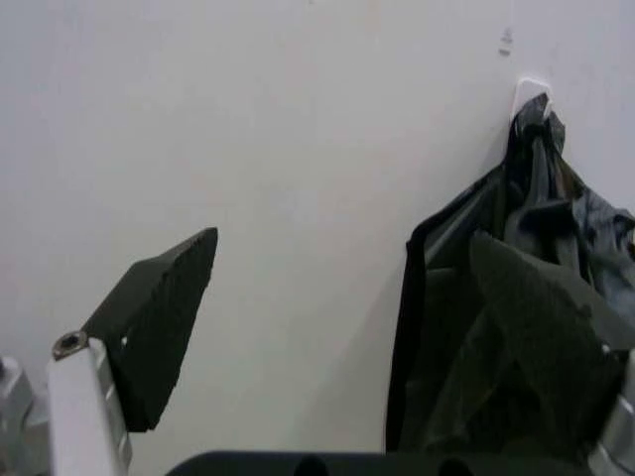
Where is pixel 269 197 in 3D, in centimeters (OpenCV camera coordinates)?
(-6.6, -4.6, 45.6)

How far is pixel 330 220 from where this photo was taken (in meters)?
0.47

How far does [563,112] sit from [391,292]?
1.054 ft

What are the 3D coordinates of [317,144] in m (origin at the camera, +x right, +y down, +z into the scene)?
(0.002, -0.102, 0.452)

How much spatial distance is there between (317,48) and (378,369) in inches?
14.36

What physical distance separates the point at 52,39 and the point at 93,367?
50.3 centimetres

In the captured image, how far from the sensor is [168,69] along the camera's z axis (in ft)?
1.40

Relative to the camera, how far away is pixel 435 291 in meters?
0.43

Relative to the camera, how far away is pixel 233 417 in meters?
0.49

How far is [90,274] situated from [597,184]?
75.6 centimetres

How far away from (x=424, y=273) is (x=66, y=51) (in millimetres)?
519

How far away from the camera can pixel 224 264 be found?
1.517ft

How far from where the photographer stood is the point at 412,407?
0.46m

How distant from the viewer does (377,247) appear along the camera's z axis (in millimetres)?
476

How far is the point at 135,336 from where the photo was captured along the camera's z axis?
0.07 metres

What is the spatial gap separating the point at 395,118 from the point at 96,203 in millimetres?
427

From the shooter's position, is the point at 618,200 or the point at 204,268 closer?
the point at 204,268

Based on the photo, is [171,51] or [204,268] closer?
[204,268]

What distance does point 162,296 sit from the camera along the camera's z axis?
0.09m

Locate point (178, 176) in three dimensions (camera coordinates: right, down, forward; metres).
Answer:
(-0.191, -0.068, 0.444)
